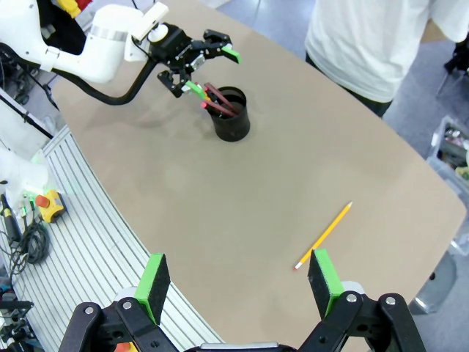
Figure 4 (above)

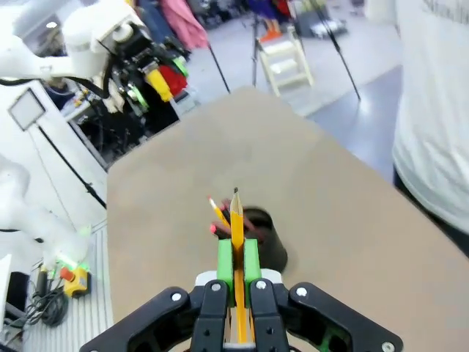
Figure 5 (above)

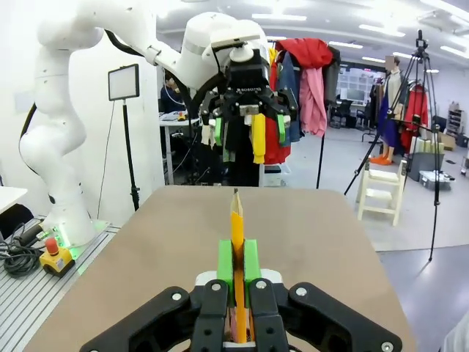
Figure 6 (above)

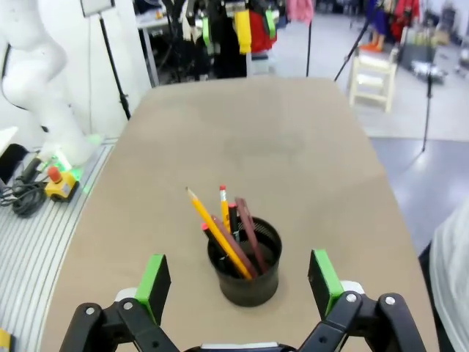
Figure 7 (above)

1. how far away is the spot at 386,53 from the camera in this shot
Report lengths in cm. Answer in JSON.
{"answer_cm": 351.6}
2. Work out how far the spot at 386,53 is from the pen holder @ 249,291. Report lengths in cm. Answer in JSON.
{"answer_cm": 464.9}
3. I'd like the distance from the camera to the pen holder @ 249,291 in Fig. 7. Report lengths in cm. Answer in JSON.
{"answer_cm": 28.5}
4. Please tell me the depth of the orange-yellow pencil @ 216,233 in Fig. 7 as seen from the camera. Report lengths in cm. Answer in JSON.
{"answer_cm": 28.1}
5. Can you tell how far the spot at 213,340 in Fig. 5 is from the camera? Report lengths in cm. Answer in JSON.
{"answer_cm": 7.9}
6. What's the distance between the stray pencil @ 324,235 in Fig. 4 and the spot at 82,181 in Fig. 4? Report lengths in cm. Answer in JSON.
{"answer_cm": 73.6}
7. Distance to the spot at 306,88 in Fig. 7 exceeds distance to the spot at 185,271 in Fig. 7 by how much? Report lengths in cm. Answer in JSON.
{"answer_cm": 35.4}
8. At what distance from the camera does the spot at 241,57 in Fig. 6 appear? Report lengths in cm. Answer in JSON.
{"answer_cm": 39.7}
